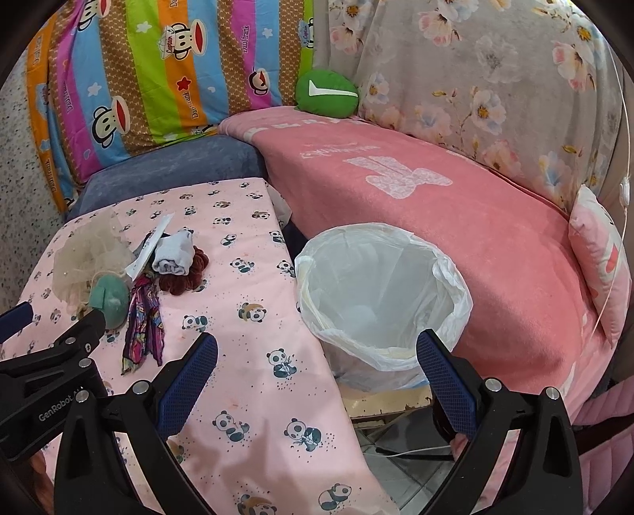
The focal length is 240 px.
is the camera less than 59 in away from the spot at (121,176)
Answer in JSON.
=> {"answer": true}
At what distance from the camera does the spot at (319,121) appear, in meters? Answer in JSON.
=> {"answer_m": 0.966}
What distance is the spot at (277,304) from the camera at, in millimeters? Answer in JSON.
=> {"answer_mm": 307}
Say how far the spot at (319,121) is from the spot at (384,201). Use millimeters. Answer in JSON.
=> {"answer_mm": 740}
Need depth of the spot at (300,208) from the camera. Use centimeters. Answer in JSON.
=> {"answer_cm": 69.5}
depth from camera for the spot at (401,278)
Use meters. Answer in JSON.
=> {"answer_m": 0.446}
